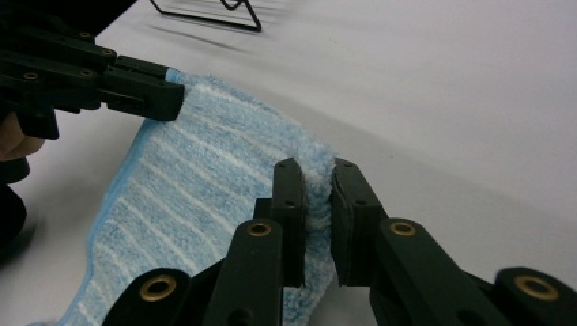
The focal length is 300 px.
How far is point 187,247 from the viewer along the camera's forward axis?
16.2 centimetres

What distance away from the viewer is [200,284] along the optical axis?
0.202ft

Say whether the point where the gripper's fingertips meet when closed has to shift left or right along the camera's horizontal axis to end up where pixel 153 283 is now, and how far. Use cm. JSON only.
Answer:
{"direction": "left", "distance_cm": 3.5}

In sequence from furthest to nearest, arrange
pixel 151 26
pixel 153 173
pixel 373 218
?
1. pixel 151 26
2. pixel 153 173
3. pixel 373 218

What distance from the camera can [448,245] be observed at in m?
0.130

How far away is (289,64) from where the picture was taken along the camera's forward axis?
237 millimetres

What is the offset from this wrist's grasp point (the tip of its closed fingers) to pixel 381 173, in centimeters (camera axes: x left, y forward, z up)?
(-4.2, 4.8, 0.3)

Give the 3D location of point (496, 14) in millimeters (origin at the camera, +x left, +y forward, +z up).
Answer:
(-133, 187, 95)

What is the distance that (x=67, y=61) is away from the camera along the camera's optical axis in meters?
0.173

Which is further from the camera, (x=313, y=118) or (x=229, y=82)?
(x=229, y=82)

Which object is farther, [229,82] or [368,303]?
[229,82]

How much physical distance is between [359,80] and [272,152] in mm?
100

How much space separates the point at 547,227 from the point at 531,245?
0.010 meters

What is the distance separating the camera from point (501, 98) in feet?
0.513

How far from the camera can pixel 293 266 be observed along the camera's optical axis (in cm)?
8.0

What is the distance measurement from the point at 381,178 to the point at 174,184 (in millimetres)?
118

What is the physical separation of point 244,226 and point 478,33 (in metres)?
0.198

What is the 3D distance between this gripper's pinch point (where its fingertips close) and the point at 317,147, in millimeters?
15

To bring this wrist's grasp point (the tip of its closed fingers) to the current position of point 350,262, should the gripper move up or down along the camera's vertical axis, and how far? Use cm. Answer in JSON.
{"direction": "down", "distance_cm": 1.8}

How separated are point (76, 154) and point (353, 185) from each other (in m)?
0.299

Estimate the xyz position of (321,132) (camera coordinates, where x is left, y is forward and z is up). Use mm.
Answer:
(-22, 189, 20)

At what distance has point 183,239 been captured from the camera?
0.541 ft

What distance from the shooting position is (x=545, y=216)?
123 mm

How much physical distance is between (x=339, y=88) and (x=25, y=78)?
171 mm

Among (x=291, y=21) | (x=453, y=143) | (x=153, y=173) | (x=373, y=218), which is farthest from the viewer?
(x=291, y=21)

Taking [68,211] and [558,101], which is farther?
[68,211]

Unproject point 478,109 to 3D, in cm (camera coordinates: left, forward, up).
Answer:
(-10.3, 15.8, 2.9)
